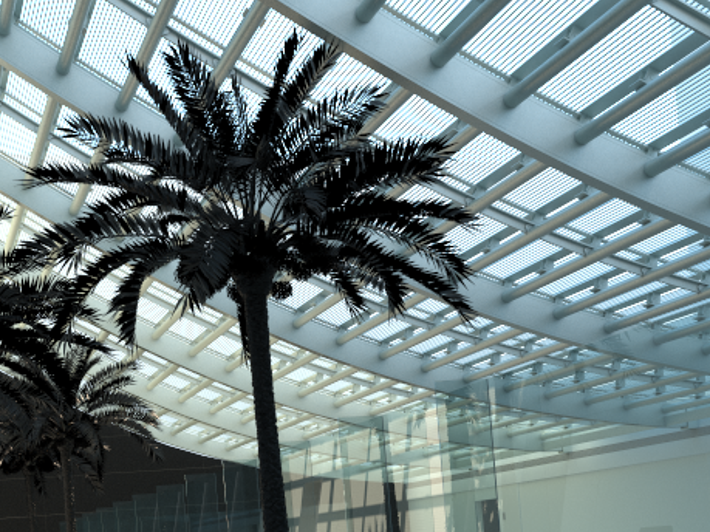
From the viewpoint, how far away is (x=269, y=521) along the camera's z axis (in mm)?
14576

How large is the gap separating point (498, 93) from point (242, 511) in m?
7.43

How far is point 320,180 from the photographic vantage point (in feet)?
50.0

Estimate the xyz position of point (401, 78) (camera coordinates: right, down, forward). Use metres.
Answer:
(0.52, -2.03, 15.72)

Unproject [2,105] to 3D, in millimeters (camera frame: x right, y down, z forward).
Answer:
(-5867, -2575, 23599)

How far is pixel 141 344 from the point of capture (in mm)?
32552

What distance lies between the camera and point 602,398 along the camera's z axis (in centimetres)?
1011

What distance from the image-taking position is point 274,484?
48.2 ft

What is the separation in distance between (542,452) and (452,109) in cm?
584

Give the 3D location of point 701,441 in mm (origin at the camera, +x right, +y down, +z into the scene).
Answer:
(2297, 1147, 8846)

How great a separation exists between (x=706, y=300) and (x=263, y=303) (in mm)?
9104

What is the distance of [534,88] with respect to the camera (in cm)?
1542

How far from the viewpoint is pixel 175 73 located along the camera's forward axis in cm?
1574

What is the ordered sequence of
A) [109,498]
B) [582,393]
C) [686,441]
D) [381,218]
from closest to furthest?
[686,441]
[582,393]
[381,218]
[109,498]

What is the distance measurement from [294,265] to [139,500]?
14167mm

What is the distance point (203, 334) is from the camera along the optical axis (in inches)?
1266

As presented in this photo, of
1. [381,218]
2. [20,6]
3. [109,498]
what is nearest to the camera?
[381,218]

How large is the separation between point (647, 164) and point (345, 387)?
17.7m

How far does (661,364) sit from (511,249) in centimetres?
1063

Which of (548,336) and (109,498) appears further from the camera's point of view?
(109,498)

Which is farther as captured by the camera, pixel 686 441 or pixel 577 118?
pixel 577 118

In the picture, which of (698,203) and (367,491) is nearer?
(367,491)

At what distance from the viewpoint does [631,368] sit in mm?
9716
